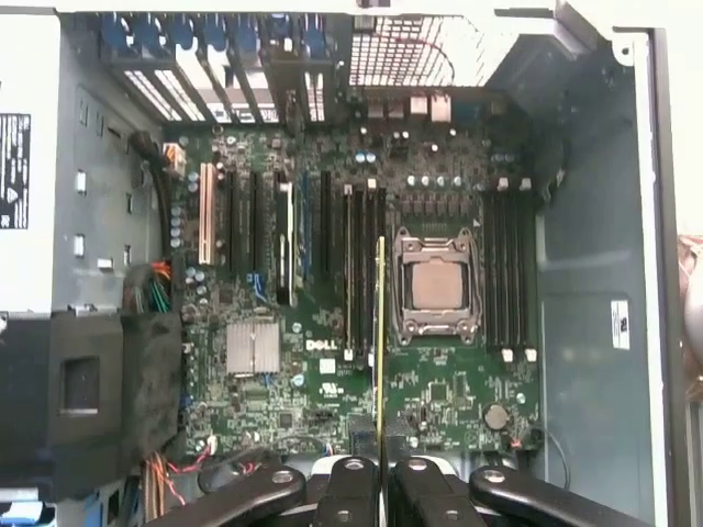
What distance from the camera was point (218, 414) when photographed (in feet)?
1.215

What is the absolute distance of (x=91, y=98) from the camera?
0.882 feet

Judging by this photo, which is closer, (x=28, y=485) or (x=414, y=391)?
(x=28, y=485)

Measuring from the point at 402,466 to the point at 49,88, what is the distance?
10.33 inches

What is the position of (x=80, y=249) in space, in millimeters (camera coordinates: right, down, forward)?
(-160, -12, 257)

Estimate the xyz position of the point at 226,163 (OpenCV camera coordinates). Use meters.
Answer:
(-0.108, -0.094, 0.383)

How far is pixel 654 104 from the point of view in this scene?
0.242 m

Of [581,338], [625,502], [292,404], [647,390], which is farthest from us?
[292,404]

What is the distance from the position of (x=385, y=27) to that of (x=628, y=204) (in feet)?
0.624

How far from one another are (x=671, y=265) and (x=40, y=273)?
34.3 cm

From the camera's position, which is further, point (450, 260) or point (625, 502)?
point (450, 260)

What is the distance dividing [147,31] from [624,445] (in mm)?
391

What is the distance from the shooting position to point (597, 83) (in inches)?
11.33

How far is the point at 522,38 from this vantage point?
288mm

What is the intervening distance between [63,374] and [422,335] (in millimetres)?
264

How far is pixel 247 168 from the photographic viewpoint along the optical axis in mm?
384

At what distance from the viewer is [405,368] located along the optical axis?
379 mm

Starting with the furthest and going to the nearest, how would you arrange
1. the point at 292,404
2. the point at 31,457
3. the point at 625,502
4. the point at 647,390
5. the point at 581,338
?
1. the point at 292,404
2. the point at 581,338
3. the point at 625,502
4. the point at 647,390
5. the point at 31,457

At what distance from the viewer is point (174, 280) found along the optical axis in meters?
0.354

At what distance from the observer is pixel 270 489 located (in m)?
0.102

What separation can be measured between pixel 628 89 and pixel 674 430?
0.198 meters

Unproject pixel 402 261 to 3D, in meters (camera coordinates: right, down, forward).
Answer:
(0.046, -0.007, 0.379)

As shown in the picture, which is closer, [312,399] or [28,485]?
[28,485]
